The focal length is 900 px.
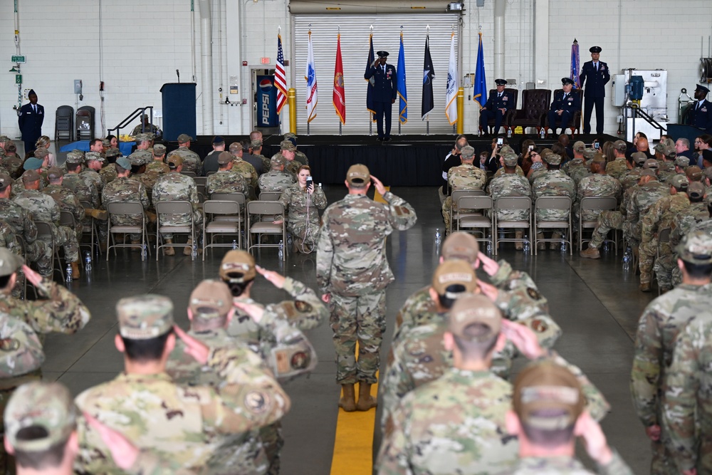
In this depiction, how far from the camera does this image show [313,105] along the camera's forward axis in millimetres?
20297

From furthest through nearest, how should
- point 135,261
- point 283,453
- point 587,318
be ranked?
point 135,261, point 587,318, point 283,453

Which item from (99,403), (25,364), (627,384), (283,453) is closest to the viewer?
(99,403)

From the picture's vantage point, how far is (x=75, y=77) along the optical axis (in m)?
24.4

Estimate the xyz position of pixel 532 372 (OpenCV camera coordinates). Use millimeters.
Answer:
(517, 395, 2629)

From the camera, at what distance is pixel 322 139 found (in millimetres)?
20219

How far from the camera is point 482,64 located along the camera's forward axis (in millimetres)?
20859

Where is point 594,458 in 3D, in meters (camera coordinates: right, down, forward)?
(0.70, 0.64, 2.62)

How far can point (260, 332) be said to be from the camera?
4.27 m

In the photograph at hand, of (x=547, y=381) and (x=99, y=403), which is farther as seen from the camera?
(x=99, y=403)

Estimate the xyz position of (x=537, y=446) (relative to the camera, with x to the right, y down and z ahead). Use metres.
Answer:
(0.51, 0.59, 2.53)

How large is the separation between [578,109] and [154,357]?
1608cm

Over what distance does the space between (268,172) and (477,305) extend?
957 centimetres

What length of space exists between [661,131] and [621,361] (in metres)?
12.9

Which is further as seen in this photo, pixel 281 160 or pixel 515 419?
pixel 281 160

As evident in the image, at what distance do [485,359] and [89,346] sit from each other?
228 inches

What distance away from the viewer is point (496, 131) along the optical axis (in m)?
19.0

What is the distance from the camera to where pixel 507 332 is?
3.39 meters

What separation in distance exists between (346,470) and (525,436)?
3.13 m

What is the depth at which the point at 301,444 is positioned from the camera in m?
5.94

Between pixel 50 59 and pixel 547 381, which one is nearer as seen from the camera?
pixel 547 381

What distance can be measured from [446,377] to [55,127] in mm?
23037

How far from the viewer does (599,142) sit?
59.4 feet
